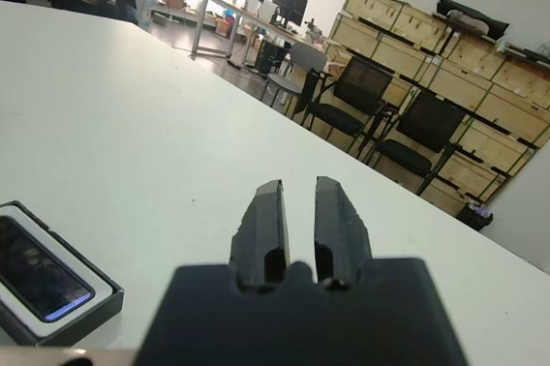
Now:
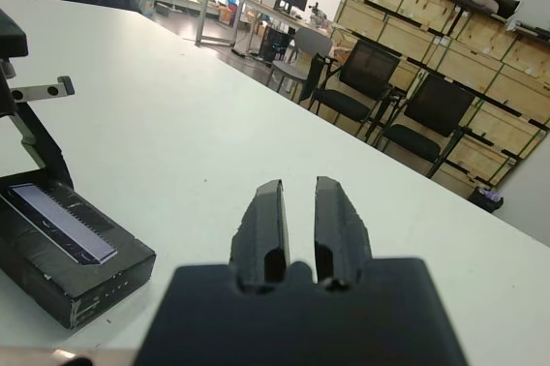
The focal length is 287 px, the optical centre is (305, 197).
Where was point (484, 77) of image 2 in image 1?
[474, 96]
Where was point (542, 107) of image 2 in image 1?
[530, 126]
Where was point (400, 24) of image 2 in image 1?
[393, 42]
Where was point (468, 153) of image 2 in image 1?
[458, 169]
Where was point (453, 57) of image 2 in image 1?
[444, 76]
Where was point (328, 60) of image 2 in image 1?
[323, 75]
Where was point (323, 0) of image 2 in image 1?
[319, 16]
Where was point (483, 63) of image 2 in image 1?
[473, 82]
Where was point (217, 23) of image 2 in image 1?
[213, 35]
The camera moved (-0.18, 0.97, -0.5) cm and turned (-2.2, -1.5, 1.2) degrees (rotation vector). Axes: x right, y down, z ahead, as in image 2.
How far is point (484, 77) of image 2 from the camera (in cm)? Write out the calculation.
Match in image 1: (474, 96)
Lens distortion: small
With the camera's turn undone = (474, 96) rotated by (2.2, 1.5, -1.2) degrees = (485, 78)
Shift in x = 485 − 484 = 1 px, too small to triangulate
Depth ≈ 252.0 cm
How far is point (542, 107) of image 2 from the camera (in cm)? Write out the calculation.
Match in image 1: (530, 126)
Lens distortion: small
With the camera's turn undone = (530, 126) rotated by (2.2, 1.5, -1.2) degrees = (543, 108)
Shift in x = 543 − 542 = 1 px, too small to triangulate
Depth ≈ 240.8 cm
